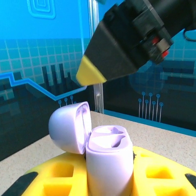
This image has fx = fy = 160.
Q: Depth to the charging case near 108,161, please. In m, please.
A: The depth is 0.058 m.
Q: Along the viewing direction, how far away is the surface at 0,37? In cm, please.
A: 52.6 cm from the camera.
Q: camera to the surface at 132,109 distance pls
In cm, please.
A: The camera is 84.8 cm from the surface at 132,109.
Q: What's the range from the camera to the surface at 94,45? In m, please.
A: Depth: 0.156 m.
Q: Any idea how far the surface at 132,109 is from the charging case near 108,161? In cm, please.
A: That's roughly 81.1 cm.
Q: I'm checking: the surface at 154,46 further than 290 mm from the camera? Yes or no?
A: No
